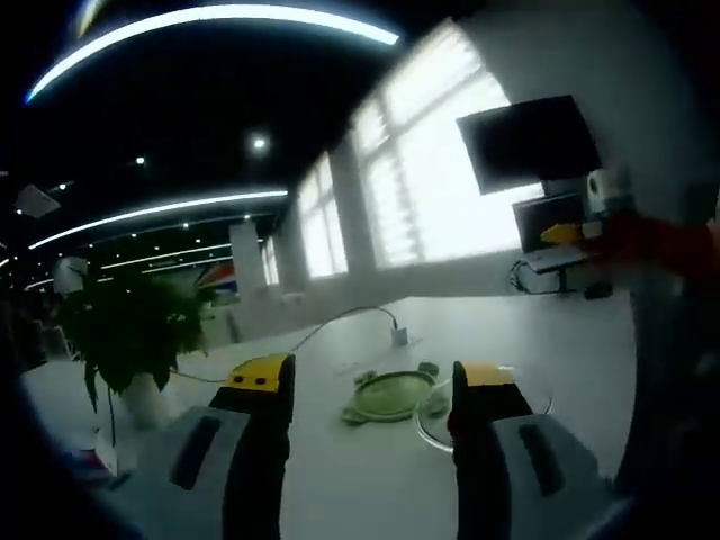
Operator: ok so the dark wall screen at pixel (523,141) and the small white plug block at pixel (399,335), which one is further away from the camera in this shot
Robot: the dark wall screen
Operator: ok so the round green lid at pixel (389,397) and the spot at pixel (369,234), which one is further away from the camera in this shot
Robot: the spot at pixel (369,234)
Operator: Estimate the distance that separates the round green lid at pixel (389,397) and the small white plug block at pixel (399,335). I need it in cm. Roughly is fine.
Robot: 27 cm
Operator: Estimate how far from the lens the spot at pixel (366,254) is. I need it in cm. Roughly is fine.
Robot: 261 cm
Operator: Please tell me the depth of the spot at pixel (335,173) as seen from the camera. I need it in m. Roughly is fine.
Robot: 3.01 m
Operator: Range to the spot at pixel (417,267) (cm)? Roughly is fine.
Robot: 198 cm
